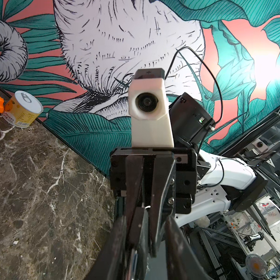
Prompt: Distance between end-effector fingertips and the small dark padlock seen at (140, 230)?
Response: 0.4 inches

